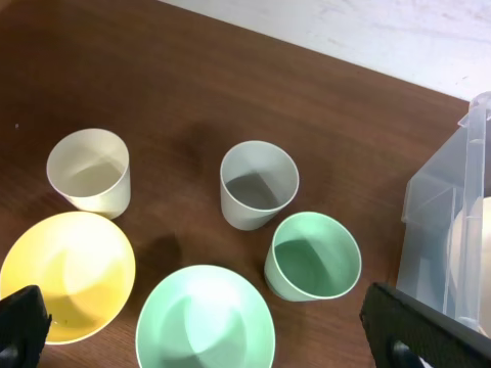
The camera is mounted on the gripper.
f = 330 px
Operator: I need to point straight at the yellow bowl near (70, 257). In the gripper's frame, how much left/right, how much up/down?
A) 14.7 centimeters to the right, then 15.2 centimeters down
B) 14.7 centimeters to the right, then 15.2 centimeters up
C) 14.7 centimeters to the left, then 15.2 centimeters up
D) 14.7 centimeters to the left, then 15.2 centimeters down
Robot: D
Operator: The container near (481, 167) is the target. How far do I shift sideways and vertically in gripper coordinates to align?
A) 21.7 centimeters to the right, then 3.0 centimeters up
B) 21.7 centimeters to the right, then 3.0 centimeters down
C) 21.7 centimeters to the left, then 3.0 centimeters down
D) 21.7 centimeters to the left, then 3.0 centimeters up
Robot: B
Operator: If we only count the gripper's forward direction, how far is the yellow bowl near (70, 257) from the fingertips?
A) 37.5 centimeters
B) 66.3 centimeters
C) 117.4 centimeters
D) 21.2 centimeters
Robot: D
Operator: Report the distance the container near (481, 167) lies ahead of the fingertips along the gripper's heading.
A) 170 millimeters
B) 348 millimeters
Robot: A
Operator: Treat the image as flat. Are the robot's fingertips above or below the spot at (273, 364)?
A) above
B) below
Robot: A
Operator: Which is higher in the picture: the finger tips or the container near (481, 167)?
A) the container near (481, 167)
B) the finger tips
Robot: A
